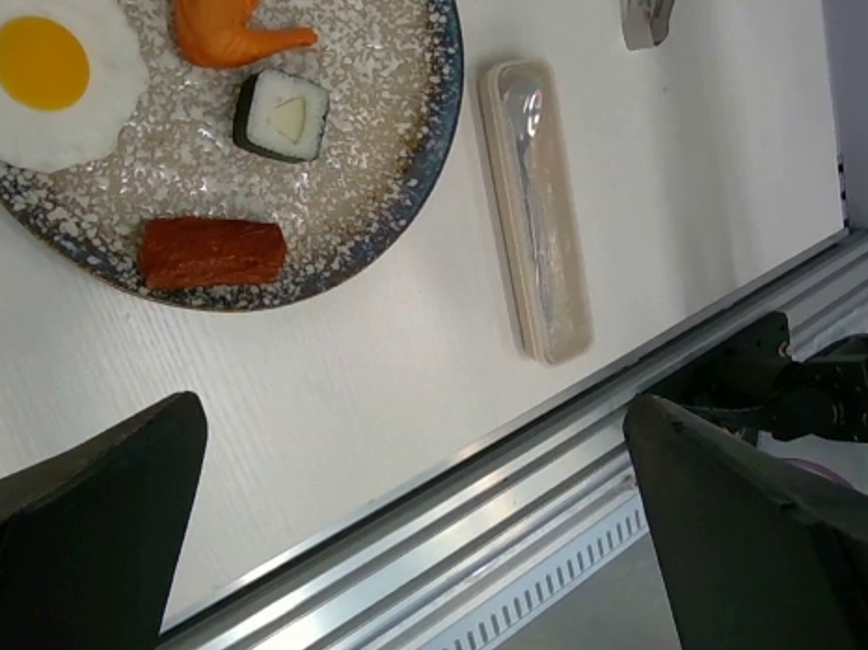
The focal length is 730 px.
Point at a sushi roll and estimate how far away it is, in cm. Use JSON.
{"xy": [280, 123], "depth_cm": 36.7}
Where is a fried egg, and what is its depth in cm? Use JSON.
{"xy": [27, 49], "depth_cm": 30.9}
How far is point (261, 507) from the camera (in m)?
0.413
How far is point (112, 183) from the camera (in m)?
0.347
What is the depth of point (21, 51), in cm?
30.8
